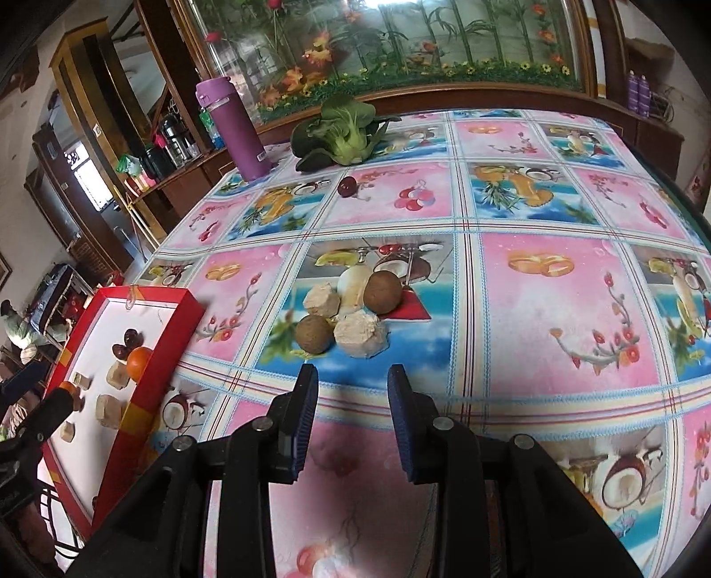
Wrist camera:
Determine the distance from the surface at (156, 266) to the surface at (191, 414). Report lengths in mm. Answer in a sentence. The actual distance between the surface at (156, 266) and the surface at (191, 414) is close to 277 millimeters.
Camera distance of the surface at (156, 266), in mm? Answer in a sentence. Measured from the camera, the surface at (156, 266) is 329 millimeters away.
The surface at (132, 242) closer than the surface at (191, 414)? No
